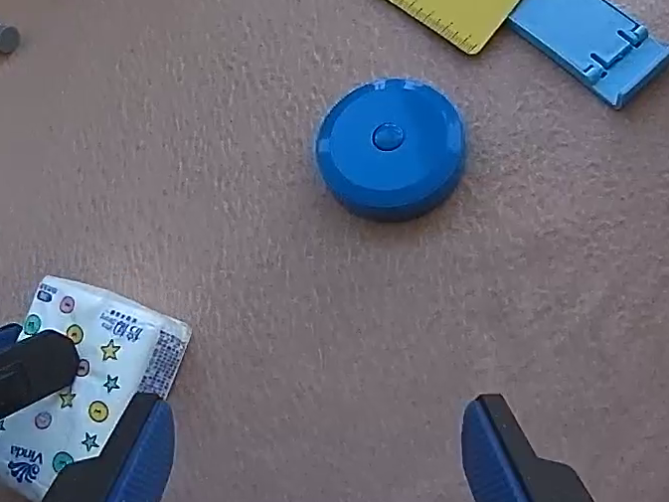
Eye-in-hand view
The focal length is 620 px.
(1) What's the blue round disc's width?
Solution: 5.0 cm
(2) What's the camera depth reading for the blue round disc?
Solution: 19.6 cm
